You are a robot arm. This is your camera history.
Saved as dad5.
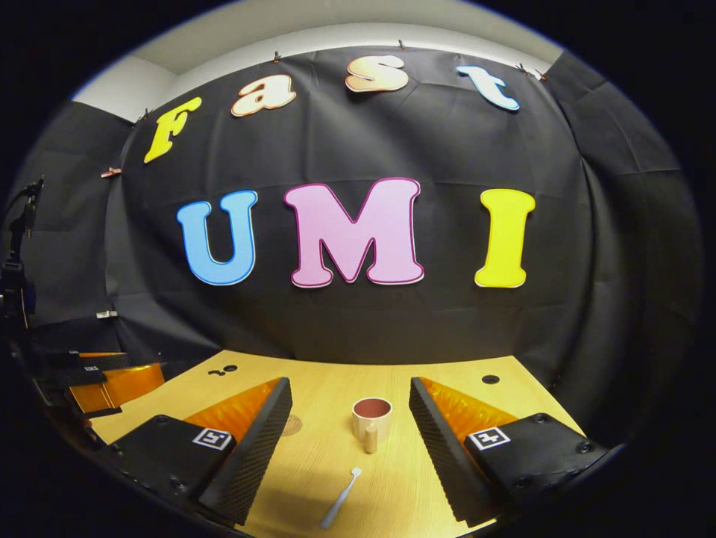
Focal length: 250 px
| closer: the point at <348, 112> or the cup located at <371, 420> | The cup located at <371, 420>. |
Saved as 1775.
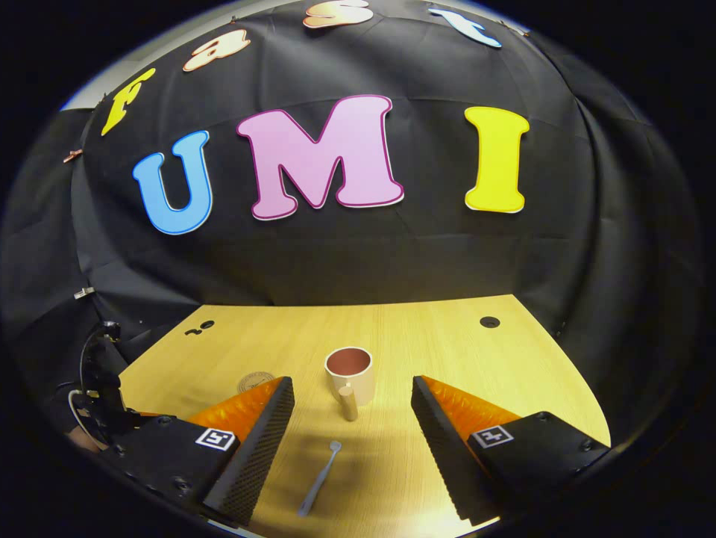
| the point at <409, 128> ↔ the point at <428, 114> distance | 0.061 meters. |
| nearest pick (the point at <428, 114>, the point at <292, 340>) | The point at <428, 114>. |
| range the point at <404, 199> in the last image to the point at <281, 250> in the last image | 0.319 meters. |
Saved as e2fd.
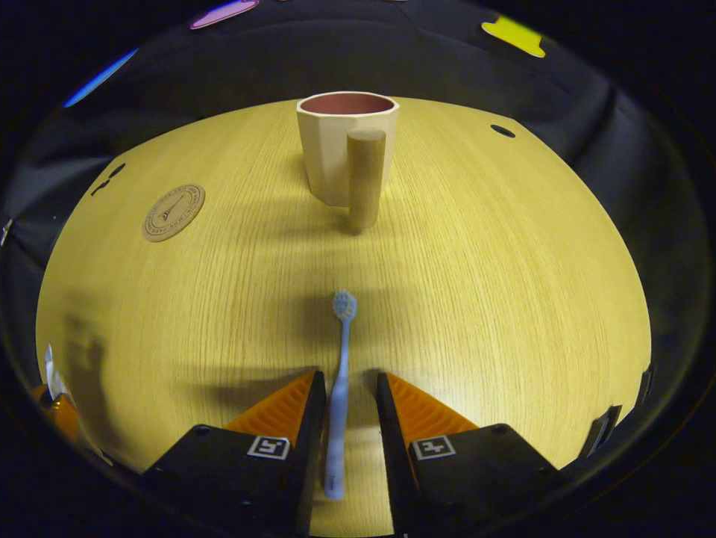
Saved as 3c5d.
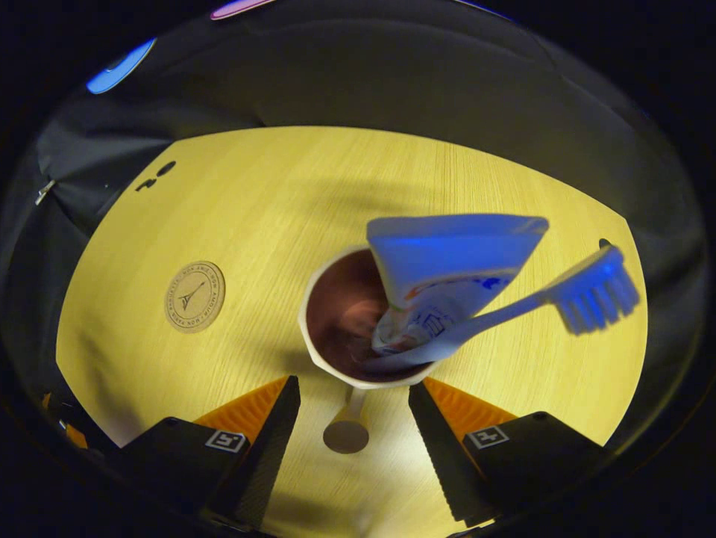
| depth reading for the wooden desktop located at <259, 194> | 0.275 meters. |
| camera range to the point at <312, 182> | 0.279 meters. |
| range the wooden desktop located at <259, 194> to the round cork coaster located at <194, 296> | 0.162 meters. |
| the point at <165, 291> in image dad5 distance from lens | 0.643 meters. |
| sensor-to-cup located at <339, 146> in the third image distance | 0.141 meters. |
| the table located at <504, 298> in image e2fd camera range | 0.164 meters. |
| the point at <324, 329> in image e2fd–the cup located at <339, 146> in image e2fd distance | 0.138 meters. |
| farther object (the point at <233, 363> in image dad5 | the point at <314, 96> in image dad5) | The point at <233, 363> in image dad5. |
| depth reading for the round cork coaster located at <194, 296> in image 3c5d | 0.212 meters. |
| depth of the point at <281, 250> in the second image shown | 0.562 meters. |
